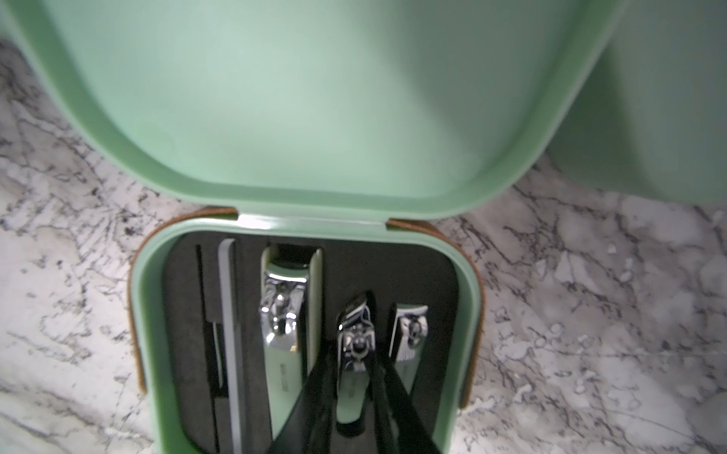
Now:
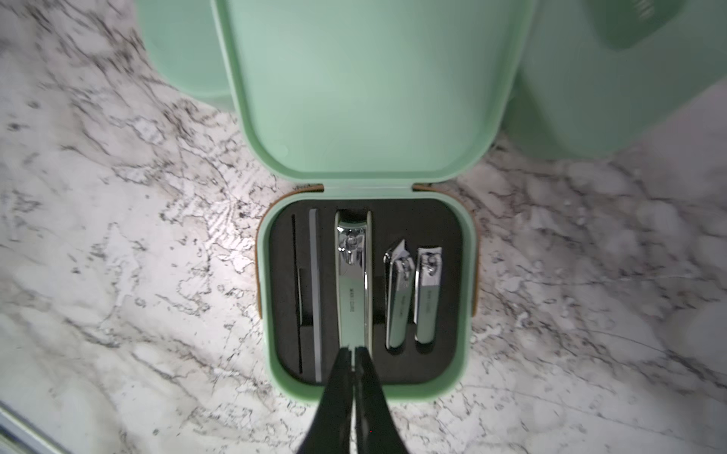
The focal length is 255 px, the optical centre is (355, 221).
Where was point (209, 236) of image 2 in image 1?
[81, 258]
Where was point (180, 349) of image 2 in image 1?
[54, 403]
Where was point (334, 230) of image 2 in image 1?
[260, 275]
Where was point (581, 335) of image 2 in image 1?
[595, 414]
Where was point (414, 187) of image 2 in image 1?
[388, 224]
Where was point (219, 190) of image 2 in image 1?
[90, 191]
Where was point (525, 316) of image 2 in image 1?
[527, 389]
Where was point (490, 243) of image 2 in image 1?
[495, 297]
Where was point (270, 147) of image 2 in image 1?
[122, 142]
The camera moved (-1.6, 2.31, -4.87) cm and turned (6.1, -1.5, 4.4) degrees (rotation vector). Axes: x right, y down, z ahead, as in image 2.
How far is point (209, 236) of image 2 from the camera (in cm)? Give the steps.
Same point in image 1: (81, 258)
Lens distortion: small
Corrected for the turn = (81, 258) rotated by (-6.1, 1.5, -4.4) degrees = (93, 306)
Parallax in x = 93 - 209 = -116 px
Pixels from centre = 93 - 355 = -262 px
Depth = (focal length * move right - pixels from centre * move ahead) / parallax = (255 * (-1.6) - (-262) * (-4.87)) / (-116) = (-408 - 1275.94) / (-116) = -1683.94 / (-116) = 14.5 cm
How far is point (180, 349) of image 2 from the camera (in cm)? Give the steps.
Same point in image 1: (54, 403)
Lens distortion: small, but non-square pixels can throw off triangulation
Estimated depth: about 15.3 cm
